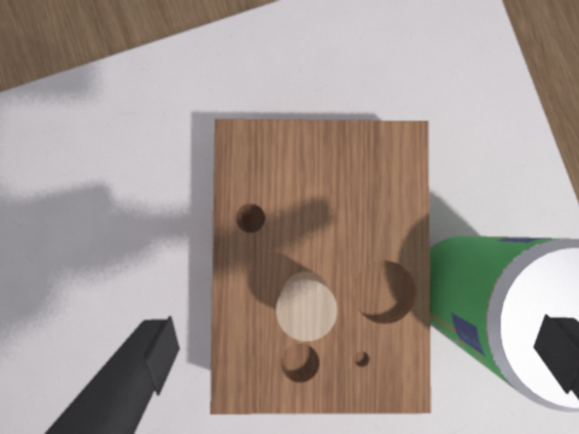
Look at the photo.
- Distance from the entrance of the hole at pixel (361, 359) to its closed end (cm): 0.5 cm
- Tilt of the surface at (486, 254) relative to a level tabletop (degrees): 90°
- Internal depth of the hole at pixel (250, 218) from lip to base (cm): 2.0 cm
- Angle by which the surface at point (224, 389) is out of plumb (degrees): 90°
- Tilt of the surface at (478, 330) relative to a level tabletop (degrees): 90°
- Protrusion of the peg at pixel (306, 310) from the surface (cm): 3.4 cm
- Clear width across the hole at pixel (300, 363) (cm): 2.2 cm
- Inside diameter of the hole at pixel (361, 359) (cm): 0.9 cm
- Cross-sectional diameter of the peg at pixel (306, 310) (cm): 2.9 cm
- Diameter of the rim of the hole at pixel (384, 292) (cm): 3.7 cm
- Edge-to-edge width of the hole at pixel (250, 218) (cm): 1.7 cm
